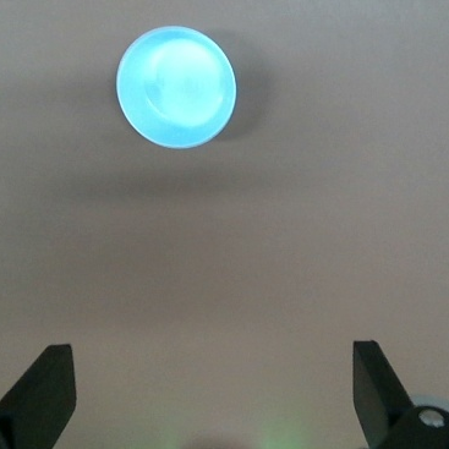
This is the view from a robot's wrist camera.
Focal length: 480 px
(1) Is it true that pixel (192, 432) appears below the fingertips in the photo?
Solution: Yes.
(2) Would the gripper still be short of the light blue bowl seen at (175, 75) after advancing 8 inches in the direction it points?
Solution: Yes.
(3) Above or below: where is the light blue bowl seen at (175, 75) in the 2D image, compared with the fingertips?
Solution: Above.
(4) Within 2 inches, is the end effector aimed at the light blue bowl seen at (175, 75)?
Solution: No.
